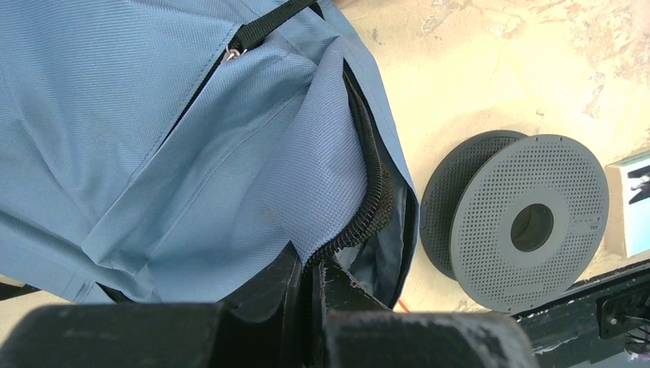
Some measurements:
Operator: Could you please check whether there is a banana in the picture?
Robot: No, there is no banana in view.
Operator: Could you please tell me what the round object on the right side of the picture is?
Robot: It is a grey spool with a perforated face and a hole in its centre.
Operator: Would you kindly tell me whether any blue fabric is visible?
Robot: Yes, there is.
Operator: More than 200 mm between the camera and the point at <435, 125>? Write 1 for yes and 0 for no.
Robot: 1
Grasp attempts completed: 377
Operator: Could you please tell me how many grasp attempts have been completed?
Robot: A total of 377 grasp attempts have been completed.
